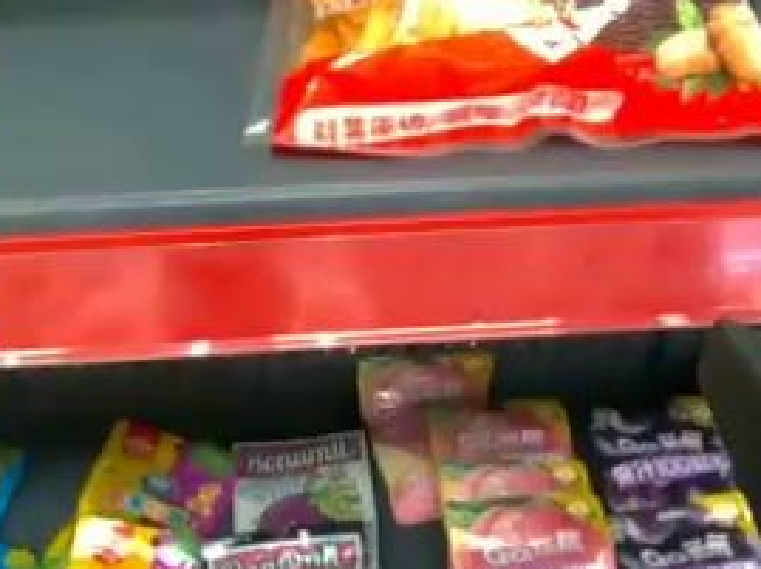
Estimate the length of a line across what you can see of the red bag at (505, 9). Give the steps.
Actual size ≈ 15.6 cm
Opposite edges: (272, 9), (753, 9)
Size in the image = 753 - 272 = 481 px
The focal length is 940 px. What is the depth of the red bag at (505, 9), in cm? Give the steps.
Depth = focal length · actual size / size in the image = 940 · 15.6 / 481 = 30.5 cm
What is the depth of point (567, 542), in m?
0.65
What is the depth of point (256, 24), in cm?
37.2
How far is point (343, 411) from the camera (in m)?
0.77
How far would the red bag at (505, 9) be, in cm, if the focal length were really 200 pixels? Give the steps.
Depth = focal length · actual size / size in the image = 200 · 15.6 / 481 = 6.5 cm
